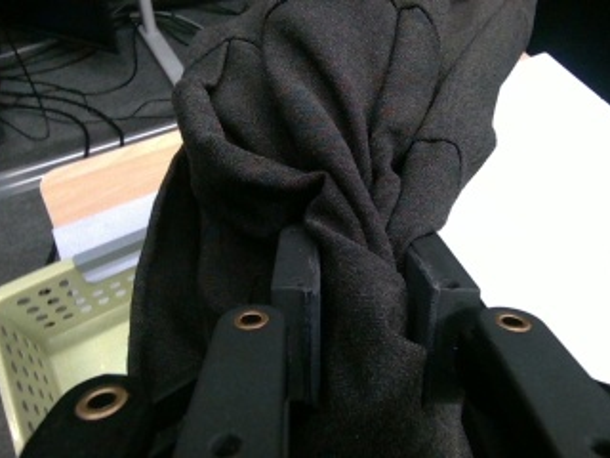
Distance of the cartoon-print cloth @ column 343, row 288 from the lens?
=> not in frame
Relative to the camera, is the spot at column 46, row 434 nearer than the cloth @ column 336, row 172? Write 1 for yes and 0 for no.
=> 1
